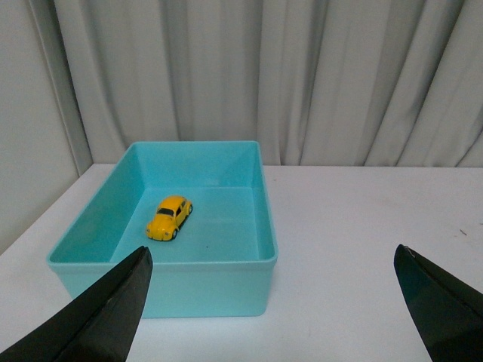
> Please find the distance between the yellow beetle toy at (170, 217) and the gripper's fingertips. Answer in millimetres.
380 millimeters.
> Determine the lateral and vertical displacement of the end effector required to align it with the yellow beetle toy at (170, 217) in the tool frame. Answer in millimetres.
117 millimeters to the left, then 204 millimeters down.
